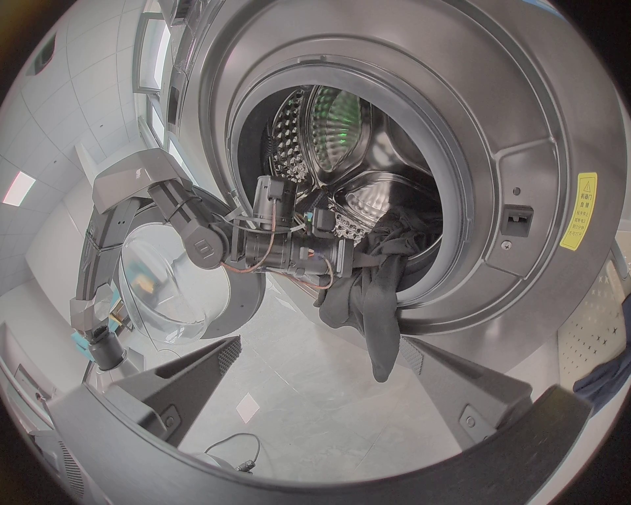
The spot at (x=362, y=114) and the spot at (x=263, y=368) differ in depth, and the closer of them is the spot at (x=362, y=114).
The distance between the camera and the spot at (x=338, y=401) comes out to 39 centimetres.
The spot at (x=438, y=344) appears at a camera distance of 21 centimetres.
The distance from the camera to the spot at (x=390, y=133) is 30 centimetres.
The z-distance from the camera to the spot at (x=467, y=223) is 10 centimetres.
The estimated depth of the spot at (x=240, y=379) from the camera is 56 centimetres.
